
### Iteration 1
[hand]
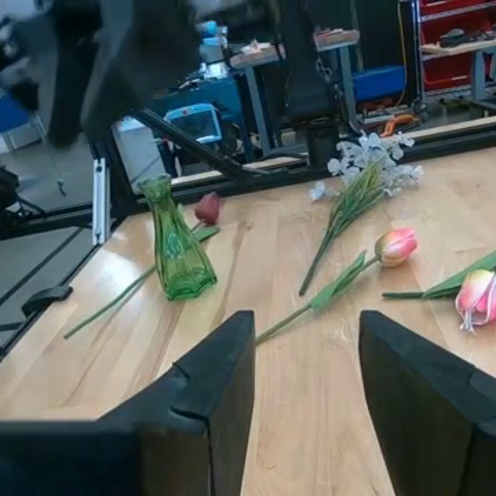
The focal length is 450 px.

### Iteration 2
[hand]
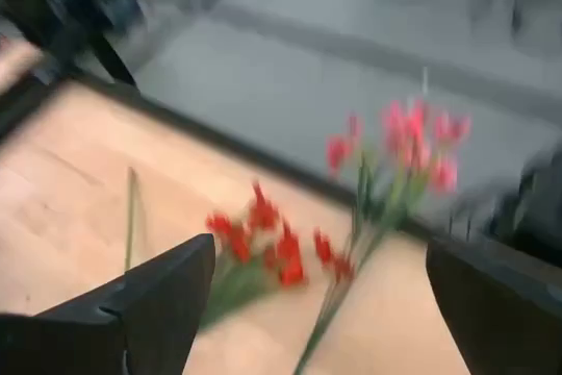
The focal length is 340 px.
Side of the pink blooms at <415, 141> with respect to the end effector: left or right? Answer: right
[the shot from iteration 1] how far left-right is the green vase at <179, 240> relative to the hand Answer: left 11cm

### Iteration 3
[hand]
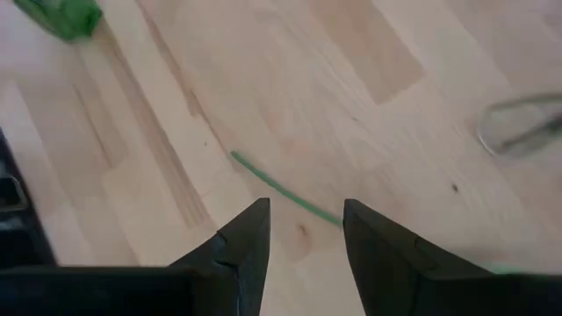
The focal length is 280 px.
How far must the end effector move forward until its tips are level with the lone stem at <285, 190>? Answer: 14cm
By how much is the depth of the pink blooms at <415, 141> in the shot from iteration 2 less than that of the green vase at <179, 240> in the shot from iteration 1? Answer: 11cm
